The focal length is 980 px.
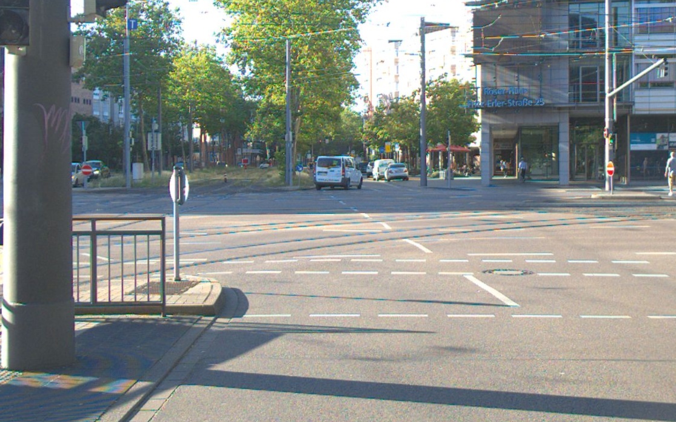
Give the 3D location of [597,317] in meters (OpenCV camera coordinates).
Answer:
(2.64, 1.04, 9.91)

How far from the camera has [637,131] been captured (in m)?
61.7

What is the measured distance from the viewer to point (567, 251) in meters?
17.2

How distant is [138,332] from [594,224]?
16949 millimetres

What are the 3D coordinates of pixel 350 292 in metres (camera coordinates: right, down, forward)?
(0.15, 0.94, 12.00)

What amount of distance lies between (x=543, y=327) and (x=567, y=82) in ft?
180

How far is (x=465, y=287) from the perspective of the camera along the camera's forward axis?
12386 millimetres

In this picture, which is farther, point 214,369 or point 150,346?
point 150,346

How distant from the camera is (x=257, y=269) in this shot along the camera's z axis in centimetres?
1462

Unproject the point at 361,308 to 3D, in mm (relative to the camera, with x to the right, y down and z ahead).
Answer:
(263, 1014, 10767)

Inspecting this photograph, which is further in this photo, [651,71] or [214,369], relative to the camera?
[651,71]

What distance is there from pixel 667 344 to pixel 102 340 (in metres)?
4.91

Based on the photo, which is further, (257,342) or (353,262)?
(353,262)

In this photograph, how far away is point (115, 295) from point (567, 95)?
179 ft

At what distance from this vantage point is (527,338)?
8715mm

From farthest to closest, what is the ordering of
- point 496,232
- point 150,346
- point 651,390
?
1. point 496,232
2. point 150,346
3. point 651,390

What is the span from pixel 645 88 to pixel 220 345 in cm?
5516

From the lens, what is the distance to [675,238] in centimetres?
1957

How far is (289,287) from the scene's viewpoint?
12353 millimetres

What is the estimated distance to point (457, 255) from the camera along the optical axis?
54.8ft

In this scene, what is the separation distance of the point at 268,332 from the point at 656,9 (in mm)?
55278

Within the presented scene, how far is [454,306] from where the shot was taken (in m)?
10.9

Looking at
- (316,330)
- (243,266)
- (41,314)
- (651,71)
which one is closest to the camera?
(41,314)
